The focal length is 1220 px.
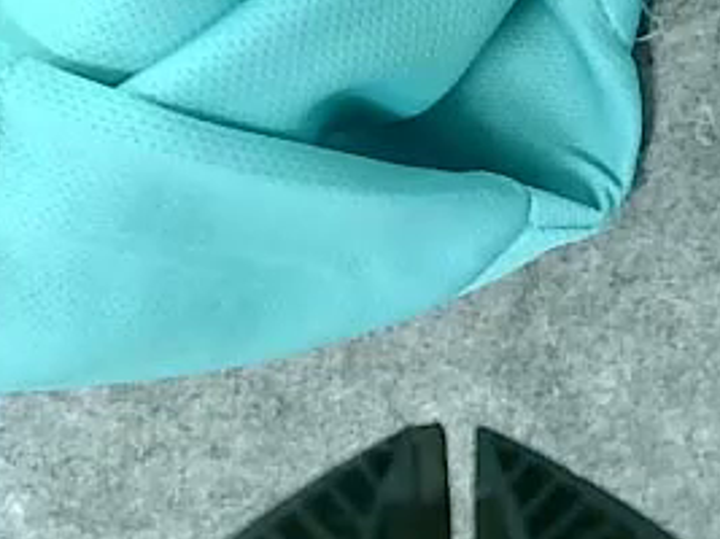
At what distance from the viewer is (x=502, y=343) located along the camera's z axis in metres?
0.202

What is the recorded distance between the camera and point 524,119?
0.185m

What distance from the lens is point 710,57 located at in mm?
183

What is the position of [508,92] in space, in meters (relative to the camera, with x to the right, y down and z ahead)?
(0.022, -0.027, 0.184)

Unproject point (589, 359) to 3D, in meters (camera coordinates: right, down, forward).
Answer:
(0.038, 0.015, 0.201)

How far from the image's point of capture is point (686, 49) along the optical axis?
0.183 meters

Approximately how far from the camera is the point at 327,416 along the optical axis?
0.698 ft

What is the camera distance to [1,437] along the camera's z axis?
8.90 inches

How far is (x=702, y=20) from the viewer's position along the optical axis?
0.182 m

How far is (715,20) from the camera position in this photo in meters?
0.181

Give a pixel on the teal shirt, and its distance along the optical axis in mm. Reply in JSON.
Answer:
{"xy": [230, 39], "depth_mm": 152}
